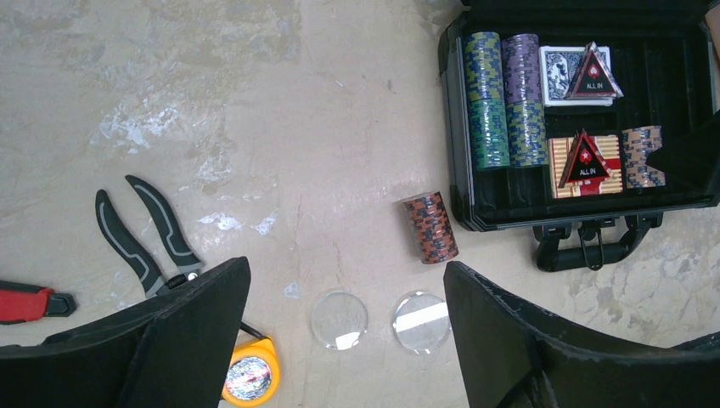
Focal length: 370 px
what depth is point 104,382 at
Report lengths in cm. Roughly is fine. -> 6 cm
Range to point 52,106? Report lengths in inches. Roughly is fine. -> 13 in
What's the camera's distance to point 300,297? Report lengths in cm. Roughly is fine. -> 37 cm
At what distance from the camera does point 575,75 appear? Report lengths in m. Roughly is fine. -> 0.40 m
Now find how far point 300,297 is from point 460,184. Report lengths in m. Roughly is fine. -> 0.20 m
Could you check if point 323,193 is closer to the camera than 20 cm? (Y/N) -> N
